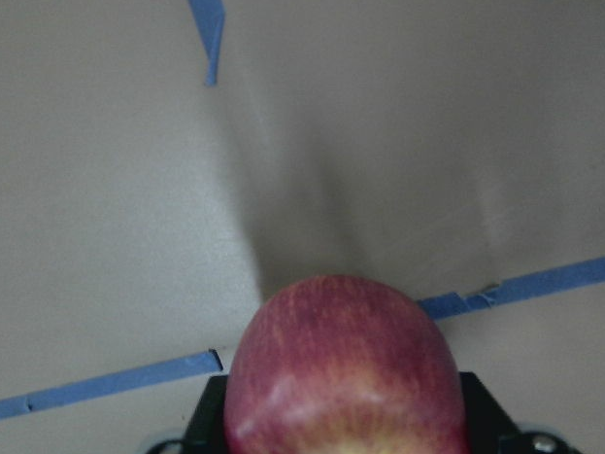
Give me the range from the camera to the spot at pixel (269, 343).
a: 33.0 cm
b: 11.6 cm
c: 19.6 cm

b

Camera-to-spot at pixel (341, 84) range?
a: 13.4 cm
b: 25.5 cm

a

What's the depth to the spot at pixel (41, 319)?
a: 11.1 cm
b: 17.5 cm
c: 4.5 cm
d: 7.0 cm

b

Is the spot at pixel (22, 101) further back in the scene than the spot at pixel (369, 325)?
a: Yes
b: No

a

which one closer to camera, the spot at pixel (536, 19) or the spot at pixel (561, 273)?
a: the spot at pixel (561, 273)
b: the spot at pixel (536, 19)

b

